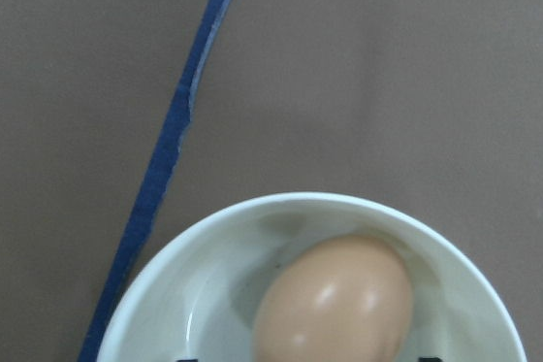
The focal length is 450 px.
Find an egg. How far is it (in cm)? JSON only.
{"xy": [333, 298], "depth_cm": 13.9}
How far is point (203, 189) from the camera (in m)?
0.17
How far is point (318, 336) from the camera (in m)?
0.14
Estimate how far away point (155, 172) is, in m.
0.17
